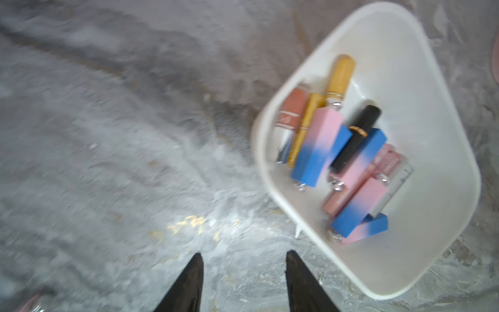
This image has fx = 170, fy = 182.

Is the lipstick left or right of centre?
right
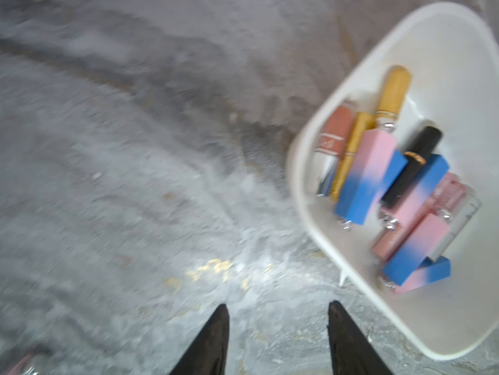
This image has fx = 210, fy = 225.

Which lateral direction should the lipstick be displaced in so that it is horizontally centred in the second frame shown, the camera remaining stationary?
left
